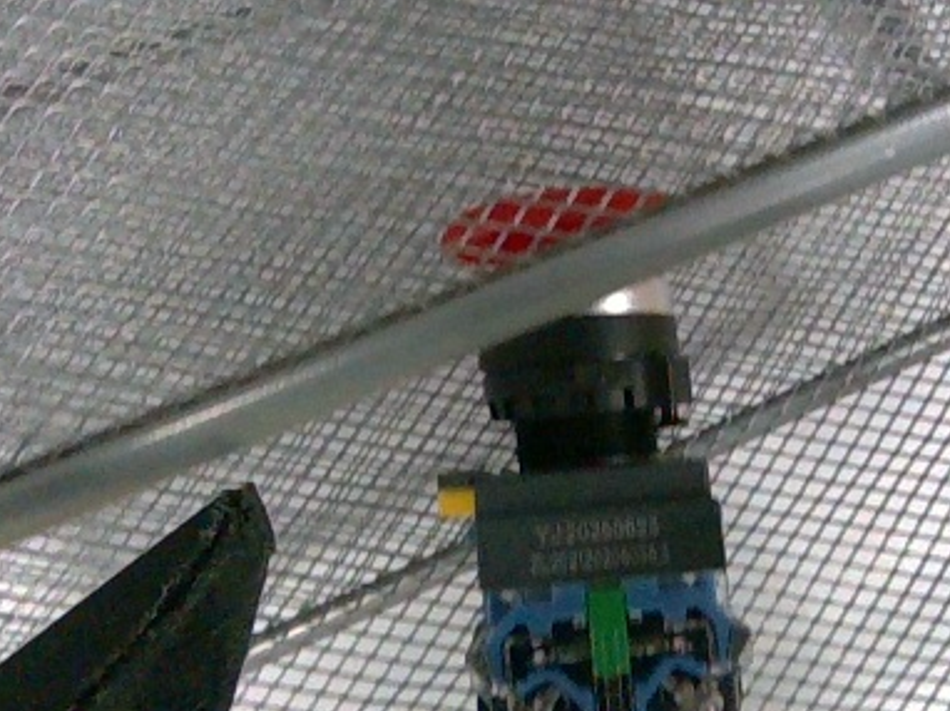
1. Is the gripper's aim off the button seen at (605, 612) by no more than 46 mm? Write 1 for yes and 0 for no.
1
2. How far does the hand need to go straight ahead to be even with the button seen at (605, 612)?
13 mm more.
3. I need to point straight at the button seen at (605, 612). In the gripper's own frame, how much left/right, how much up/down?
Shift 4 mm to the left and 31 mm down.
